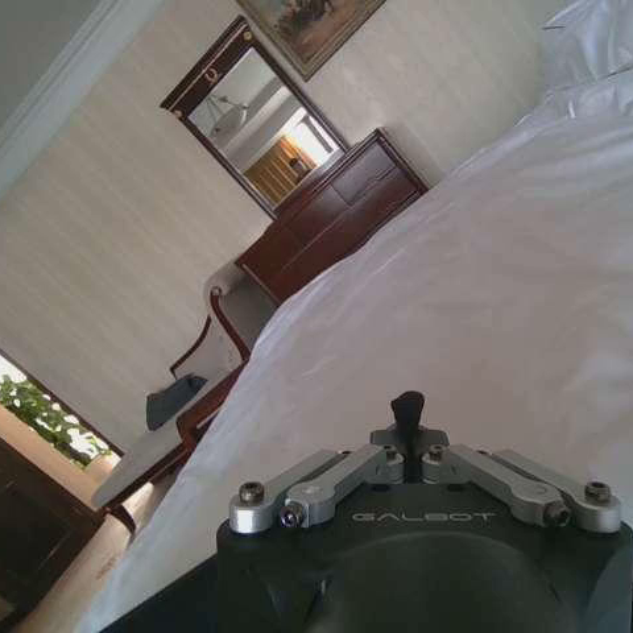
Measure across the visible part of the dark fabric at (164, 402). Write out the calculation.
Actual size ≈ 45.1 cm
Edges: (146, 417), (198, 376)
Apparent size = √((198 - 146)² + (417 - 376)²) = 66 px
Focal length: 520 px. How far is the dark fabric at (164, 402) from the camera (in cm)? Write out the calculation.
Distance from the camera = focal length × actual size / apparent size = 520 × 45.1 / 66 = 355.3 cm
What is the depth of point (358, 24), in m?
3.004
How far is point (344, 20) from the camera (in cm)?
300.2
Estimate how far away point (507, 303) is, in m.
0.488
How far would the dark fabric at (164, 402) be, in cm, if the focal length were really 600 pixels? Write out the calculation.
Distance from the camera = focal length × actual size / apparent size = 600 × 45.1 / 66 = 410.0 cm
